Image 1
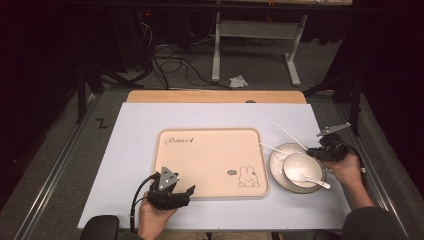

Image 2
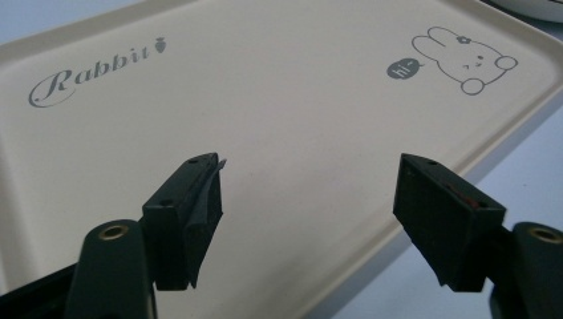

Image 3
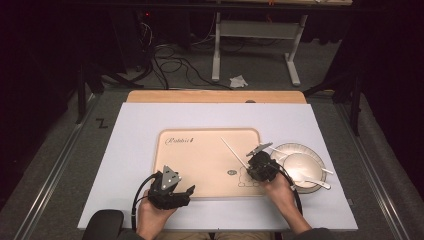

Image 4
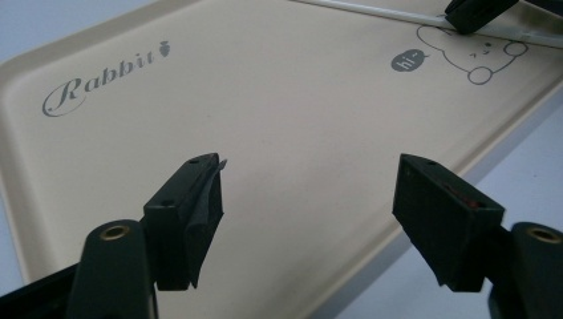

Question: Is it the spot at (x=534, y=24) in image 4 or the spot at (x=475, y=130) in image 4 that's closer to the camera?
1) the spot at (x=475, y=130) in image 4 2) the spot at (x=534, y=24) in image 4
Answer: 1

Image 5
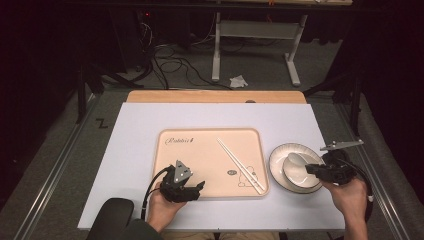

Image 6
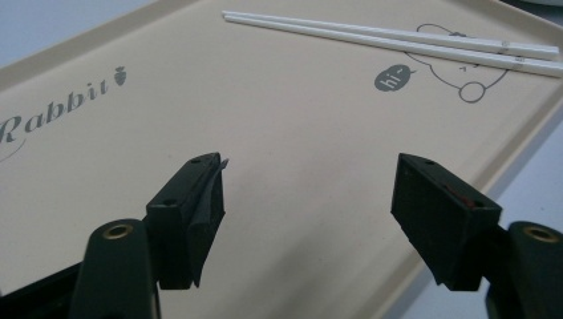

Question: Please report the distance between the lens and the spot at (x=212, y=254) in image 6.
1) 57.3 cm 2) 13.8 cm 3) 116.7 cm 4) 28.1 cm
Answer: 2

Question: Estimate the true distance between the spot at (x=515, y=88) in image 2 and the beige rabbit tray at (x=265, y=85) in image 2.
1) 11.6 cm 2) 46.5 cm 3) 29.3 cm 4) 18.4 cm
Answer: 4

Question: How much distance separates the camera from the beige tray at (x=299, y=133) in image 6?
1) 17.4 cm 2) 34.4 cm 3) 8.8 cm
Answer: 1

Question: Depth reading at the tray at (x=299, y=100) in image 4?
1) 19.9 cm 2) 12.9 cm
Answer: 1

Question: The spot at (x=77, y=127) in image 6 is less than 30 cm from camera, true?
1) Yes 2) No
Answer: 1

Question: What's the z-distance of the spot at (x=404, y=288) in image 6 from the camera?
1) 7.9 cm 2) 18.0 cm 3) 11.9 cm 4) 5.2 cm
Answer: 3

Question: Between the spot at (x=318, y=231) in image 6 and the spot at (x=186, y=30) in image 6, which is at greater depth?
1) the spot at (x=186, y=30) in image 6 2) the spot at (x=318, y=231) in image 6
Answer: 1

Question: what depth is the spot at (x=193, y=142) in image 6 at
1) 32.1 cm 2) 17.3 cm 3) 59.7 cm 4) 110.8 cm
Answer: 2

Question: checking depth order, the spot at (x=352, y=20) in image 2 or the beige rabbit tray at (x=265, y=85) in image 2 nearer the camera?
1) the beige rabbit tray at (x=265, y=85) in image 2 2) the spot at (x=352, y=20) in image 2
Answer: 1

